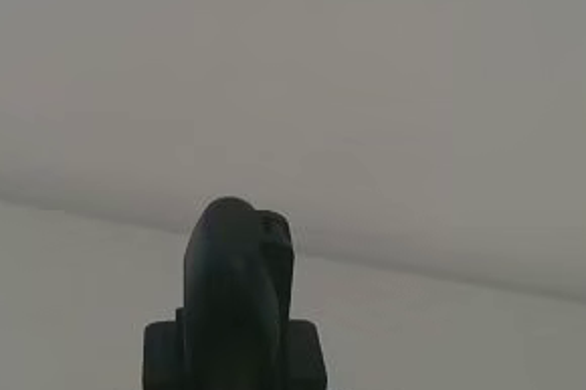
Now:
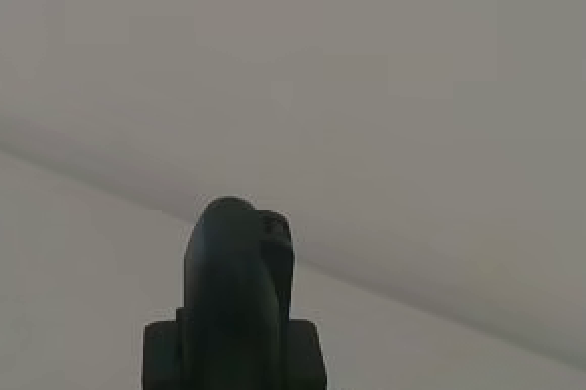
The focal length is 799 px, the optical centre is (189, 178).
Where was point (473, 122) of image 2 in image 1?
[165, 81]
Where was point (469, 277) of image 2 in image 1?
[186, 203]
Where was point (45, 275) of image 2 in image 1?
out of view
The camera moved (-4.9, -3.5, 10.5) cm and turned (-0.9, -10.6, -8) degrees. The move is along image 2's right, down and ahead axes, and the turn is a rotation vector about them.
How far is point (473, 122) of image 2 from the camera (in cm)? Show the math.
In image 1: (165, 81)
Lens distortion: small
Without the rotation = (165, 81) rotated by (0.9, 10.6, 8) degrees = (328, 75)
Shift in x = 328 - 473 = -145 px
Pixels from centre = 328 - 189 = 139 px
Depth = (focal length × move right - pixels from centre × move ahead) / shift = (799 × (-4.9) - 139 × 10.5) / (-145) = (-3915.1 - 1459.5) / (-145) = -5374.6 / (-145) = 37.1 cm
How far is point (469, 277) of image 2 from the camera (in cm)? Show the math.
In image 1: (186, 203)
Lens distortion: small
Without the rotation = (186, 203) rotated by (0.9, 10.6, 8) degrees = (332, 201)
Shift in x = 332 - 469 = -137 px
Pixels from centre = 332 - 189 = 143 px
Depth = (focal length × move right - pixels from centre × move ahead) / shift = (799 × (-4.9) - 143 × 10.5) / (-137) = (-3915.1 - 1501.5) / (-137) = -5416.6 / (-137) = 39.5 cm
